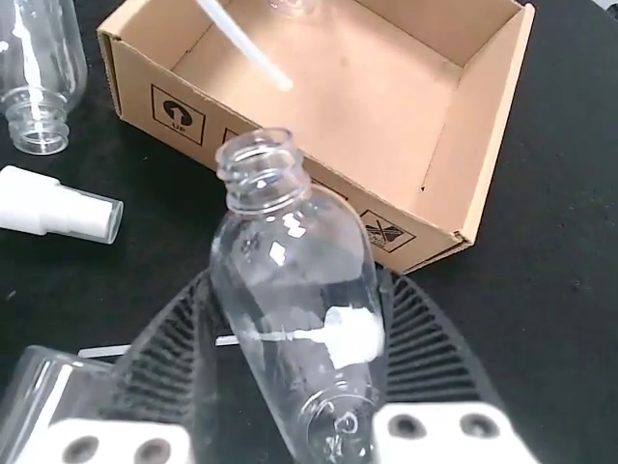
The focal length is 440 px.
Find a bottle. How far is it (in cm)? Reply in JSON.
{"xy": [301, 299], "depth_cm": 10.5}
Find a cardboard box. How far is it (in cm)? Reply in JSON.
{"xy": [396, 106], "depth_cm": 24.1}
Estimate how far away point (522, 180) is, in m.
0.254
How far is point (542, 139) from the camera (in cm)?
27.0
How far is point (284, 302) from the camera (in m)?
0.105
